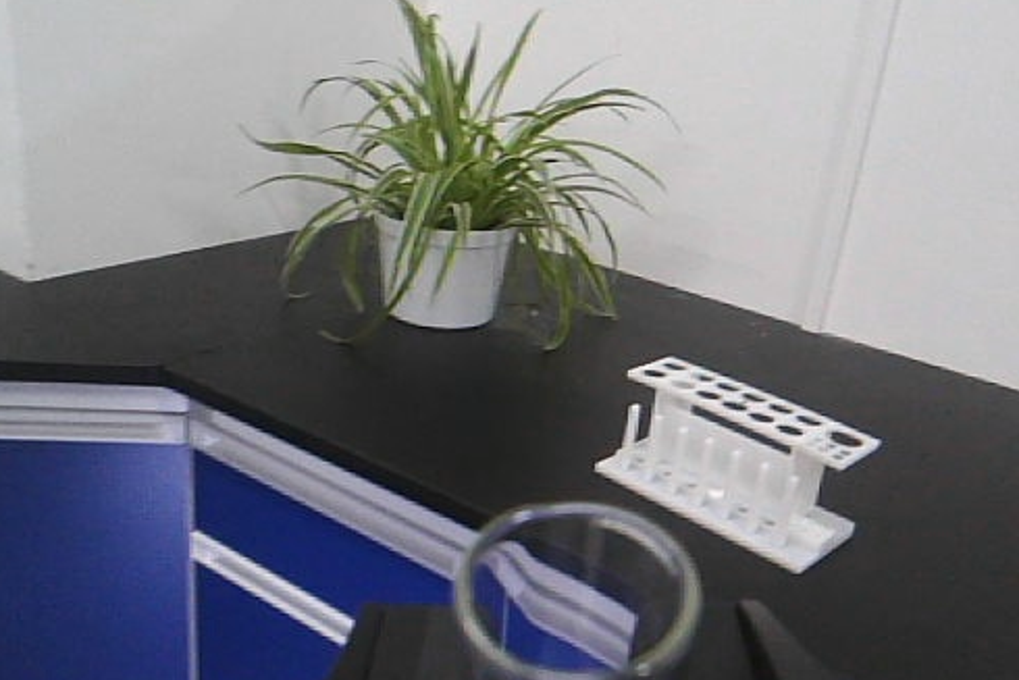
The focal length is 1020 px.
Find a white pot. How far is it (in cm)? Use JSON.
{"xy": [464, 302], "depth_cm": 125.6}
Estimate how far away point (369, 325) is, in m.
1.250
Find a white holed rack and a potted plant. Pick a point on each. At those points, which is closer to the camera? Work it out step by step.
White holed rack: pixel (733, 456), depth ~ 93.0 cm
Potted plant: pixel (456, 175), depth ~ 115.4 cm
Comparison: 93.0 < 115.4
Answer: white holed rack
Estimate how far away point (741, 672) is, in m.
0.106
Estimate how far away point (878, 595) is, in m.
0.837
